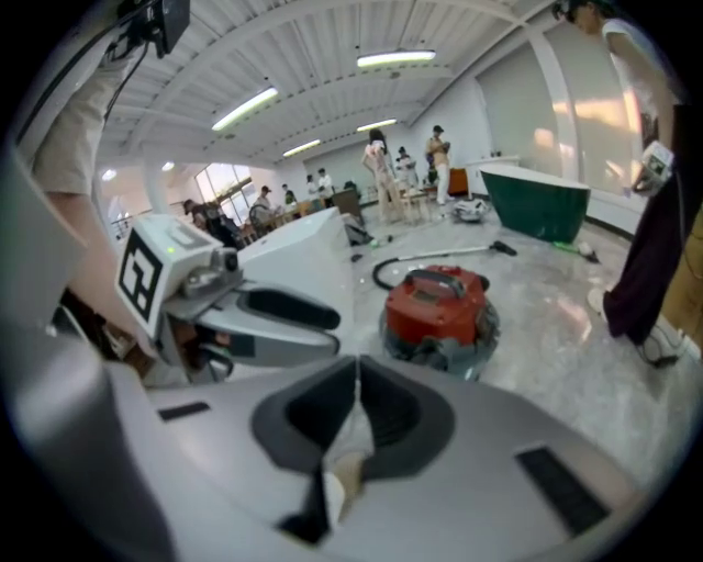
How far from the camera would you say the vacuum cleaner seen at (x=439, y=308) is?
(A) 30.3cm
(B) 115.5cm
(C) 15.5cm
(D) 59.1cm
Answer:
A
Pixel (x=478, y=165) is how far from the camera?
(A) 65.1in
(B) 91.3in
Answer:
B
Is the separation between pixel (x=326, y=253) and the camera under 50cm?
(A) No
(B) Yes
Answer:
A
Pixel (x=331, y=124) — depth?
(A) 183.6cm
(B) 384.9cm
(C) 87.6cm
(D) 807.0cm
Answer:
B
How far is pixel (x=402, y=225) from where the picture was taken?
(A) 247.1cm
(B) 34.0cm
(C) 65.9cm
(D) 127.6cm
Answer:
A
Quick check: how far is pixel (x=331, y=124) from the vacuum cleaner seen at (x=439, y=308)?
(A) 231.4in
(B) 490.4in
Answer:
A
